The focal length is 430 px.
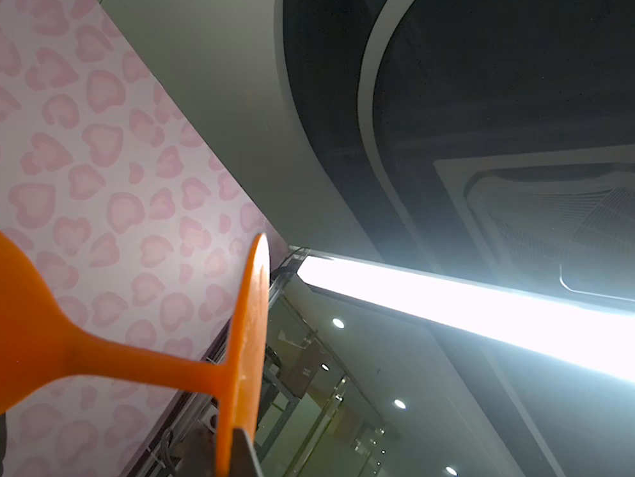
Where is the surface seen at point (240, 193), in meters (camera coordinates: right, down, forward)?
(-0.162, -0.086, 0.865)

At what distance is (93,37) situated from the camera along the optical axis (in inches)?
25.10

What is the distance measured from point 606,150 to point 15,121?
6.296 feet

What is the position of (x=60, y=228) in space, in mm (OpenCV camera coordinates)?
(-421, -13, 631)

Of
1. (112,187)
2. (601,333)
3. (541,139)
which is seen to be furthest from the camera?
(541,139)

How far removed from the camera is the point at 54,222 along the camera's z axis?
0.624m

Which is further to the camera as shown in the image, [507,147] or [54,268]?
[507,147]

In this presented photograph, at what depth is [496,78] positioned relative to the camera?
2.041 metres

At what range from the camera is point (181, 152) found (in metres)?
0.768

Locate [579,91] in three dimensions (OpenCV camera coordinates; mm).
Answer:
(942, -523, 1848)

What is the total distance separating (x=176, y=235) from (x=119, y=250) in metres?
0.111

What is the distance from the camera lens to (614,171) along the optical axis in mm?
1862

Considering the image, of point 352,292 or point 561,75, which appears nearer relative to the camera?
point 352,292

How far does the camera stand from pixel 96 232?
2.206ft

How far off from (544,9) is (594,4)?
5.62 inches

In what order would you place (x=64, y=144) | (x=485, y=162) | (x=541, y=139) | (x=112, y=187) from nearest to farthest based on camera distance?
(x=64, y=144), (x=112, y=187), (x=541, y=139), (x=485, y=162)

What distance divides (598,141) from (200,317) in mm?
1591

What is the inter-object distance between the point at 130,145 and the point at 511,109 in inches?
68.44

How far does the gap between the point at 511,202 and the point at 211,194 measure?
5.747 ft

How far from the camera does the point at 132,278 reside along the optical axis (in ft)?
2.372

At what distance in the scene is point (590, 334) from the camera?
51.9cm

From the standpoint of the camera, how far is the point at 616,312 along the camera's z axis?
506mm

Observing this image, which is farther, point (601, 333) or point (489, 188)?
point (489, 188)
